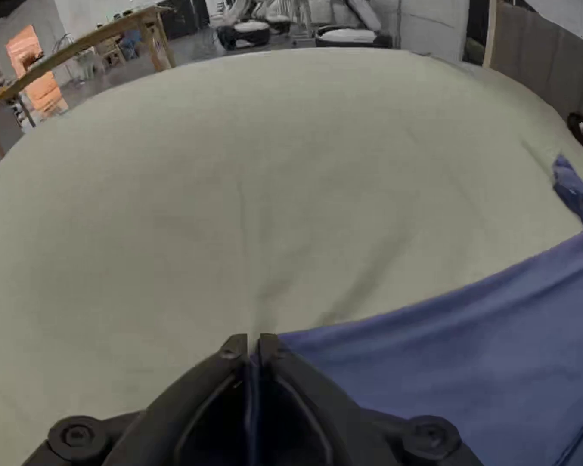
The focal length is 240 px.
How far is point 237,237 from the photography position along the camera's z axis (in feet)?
0.577

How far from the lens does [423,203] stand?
195mm

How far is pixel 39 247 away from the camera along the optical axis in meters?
0.171

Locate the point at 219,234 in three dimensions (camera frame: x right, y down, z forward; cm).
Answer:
(-5.4, 0.1, 17.8)

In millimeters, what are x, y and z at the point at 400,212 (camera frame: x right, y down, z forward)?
(90, -16, 189)

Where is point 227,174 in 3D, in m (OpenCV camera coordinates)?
(-0.060, -0.057, 0.224)

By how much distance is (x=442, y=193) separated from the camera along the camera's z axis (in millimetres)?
204

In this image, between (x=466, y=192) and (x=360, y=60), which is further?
(x=360, y=60)

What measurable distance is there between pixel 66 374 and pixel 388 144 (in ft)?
1.190

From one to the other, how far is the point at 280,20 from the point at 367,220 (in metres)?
4.654

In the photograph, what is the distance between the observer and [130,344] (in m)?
0.123

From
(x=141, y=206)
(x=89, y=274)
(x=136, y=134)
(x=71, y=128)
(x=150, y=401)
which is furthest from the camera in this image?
(x=71, y=128)

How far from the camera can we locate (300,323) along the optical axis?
0.444 feet

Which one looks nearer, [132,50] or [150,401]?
[150,401]

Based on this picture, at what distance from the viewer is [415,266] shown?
0.159 meters

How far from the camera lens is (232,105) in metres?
0.334

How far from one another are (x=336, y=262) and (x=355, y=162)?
0.378 ft

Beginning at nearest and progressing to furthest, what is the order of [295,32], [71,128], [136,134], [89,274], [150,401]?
1. [150,401]
2. [89,274]
3. [136,134]
4. [71,128]
5. [295,32]

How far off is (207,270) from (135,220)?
0.096 m

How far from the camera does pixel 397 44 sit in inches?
92.66

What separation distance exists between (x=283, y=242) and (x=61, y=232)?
24.0 cm

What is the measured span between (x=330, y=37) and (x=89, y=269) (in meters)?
2.396

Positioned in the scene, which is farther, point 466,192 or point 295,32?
point 295,32
